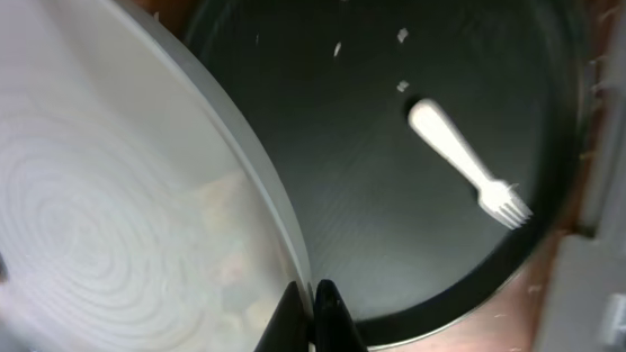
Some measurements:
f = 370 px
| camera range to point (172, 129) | 10.4 centimeters. |
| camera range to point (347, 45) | 26.1 centimeters. |
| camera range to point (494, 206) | 34.3 centimeters. |
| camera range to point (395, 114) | 28.7 centimeters. |
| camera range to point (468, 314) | 35.0 centimeters. |
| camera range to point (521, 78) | 31.6 centimeters. |
